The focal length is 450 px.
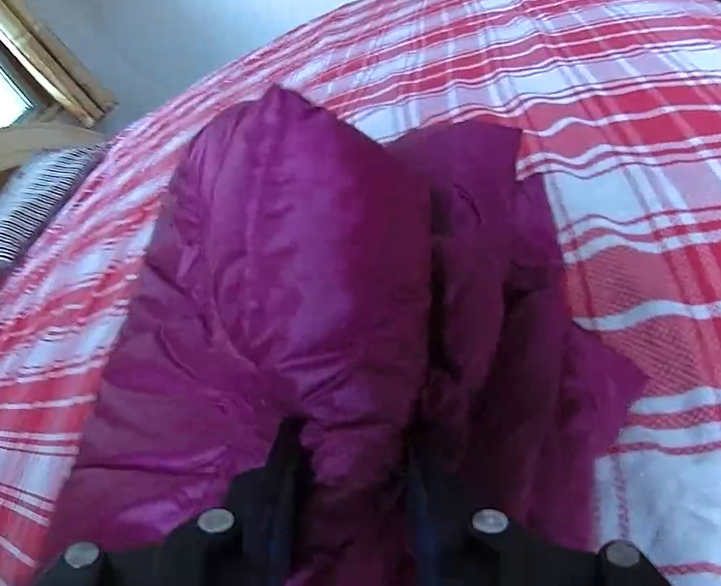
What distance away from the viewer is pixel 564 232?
21.7 cm

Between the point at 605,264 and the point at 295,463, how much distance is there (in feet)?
0.566

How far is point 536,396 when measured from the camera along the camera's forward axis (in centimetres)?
14.6

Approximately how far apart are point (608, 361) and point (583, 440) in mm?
34

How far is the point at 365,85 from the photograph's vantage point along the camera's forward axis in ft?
1.626

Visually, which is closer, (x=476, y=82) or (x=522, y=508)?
(x=522, y=508)

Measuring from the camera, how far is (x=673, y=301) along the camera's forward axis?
0.528 feet

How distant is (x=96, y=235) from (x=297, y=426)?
2.382ft

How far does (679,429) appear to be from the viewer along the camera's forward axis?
5.06 inches

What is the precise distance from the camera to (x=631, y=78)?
278mm

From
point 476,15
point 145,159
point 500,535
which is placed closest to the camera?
point 500,535

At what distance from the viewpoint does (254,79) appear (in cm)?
84.6

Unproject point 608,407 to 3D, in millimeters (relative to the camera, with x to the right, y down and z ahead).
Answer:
(93, 41, 145)

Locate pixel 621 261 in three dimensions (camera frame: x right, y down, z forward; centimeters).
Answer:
(12.5, -1.7, 18.8)

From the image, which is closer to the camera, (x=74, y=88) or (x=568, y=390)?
(x=568, y=390)

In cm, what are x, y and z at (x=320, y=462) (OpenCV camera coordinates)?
(-0.9, 3.9, 9.6)

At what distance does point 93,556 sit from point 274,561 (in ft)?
0.108

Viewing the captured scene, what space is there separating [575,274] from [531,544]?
0.159 m

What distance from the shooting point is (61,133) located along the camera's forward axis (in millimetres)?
1509

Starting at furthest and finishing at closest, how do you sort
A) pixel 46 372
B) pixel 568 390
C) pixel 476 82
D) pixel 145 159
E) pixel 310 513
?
pixel 145 159, pixel 46 372, pixel 476 82, pixel 568 390, pixel 310 513

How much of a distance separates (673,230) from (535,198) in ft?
0.257

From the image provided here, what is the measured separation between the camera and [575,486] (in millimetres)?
132

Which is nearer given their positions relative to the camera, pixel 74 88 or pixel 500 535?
pixel 500 535
